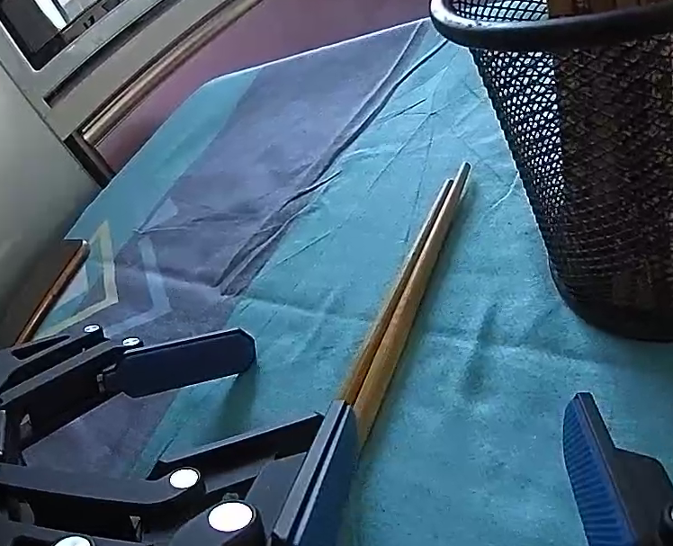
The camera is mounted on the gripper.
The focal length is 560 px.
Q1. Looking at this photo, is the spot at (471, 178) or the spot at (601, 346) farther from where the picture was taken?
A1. The spot at (471, 178), it's more distant.

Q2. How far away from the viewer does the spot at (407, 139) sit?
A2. About 27cm from the camera.

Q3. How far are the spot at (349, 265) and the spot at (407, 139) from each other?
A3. Estimated: 8cm.

